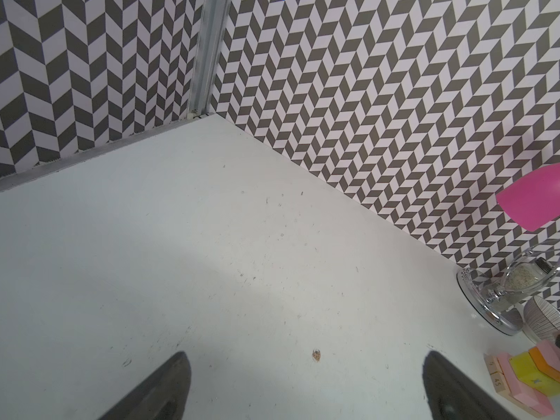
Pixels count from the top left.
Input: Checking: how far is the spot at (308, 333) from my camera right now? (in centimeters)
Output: Roughly 24.9 cm.
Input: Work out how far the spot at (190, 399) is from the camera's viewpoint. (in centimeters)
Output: Roughly 17.3 cm.
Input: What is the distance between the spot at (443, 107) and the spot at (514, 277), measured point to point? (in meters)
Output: Roughly 0.404 m.
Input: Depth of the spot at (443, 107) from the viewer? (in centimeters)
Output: Roughly 44.7 cm.
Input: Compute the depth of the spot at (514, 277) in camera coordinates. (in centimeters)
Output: Roughly 49.1 cm.
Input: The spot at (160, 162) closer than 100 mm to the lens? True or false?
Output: False.
